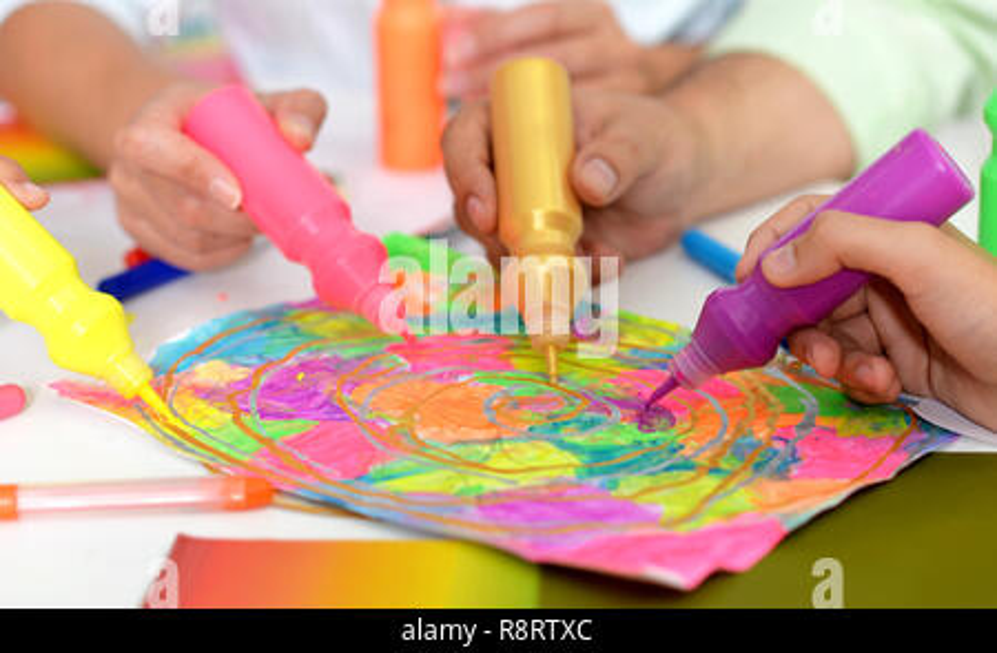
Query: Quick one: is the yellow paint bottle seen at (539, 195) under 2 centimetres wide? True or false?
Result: False.
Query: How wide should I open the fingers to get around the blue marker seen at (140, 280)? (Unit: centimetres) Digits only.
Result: 1.3
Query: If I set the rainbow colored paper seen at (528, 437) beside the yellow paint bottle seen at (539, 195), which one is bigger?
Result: rainbow colored paper
